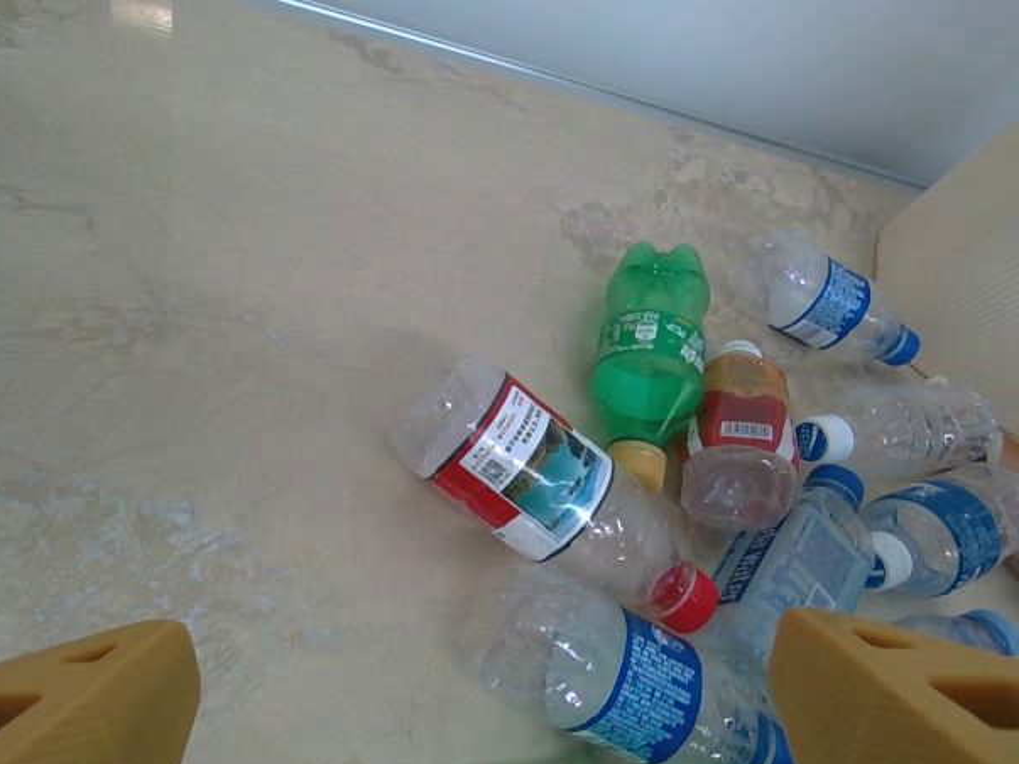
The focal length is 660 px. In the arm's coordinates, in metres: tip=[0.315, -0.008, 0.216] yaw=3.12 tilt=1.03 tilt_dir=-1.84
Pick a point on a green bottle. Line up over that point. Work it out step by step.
Green bottle: at (649, 362)
Where the gripper would land: (280, 731)
Offset right in the image ≈ 0.158 m
Offset up in the image ≈ 0.176 m
Image right, in the arm's axes = (cos(yaw), sin(yaw)) = (cos(3.12), sin(3.12)) = (-1.000, 0.022)
Image up, in the arm's axes = (-sin(yaw), cos(yaw)) = (-0.022, -1.000)
Move = offset right × image right + offset up × image up = 0.158 × (-1.000, 0.022) + 0.176 × (-0.022, -1.000) = (-0.162, -0.173) m
New position = tip + move = (0.315, -0.008) + (-0.162, -0.173) = (0.153, -0.181) m
Distance to move = √((-0.162)² + (-0.173)²) = 0.237 m
Lined up before moving (within 0.02 m)? 0.237 ≥ 0.02, so no
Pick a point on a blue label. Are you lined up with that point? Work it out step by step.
Blue label: at (644, 719)
Where the gripper would land: (280, 731)
Offset right in the image ≈ 0.135 m
Offset up in the image ≈ 0.005 m
Image right, in the arm's axes = (cos(yaw), sin(yaw)) = (cos(3.12), sin(3.12)) = (-1.000, 0.022)
Image up, in the arm's axes = (-sin(yaw), cos(yaw)) = (-0.022, -1.000)
Move = offset right × image right + offset up × image up = 0.135 × (-1.000, 0.022) + 0.005 × (-0.022, -1.000) = (-0.135, -0.002) m
New position = tip + move = (0.315, -0.008) + (-0.135, -0.002) = (0.180, -0.010) m
Distance to move = √((-0.135)² + (-0.002)²) = 0.135 m
Lined up (within 0.02 m)? 0.135 ≥ 0.02, so no
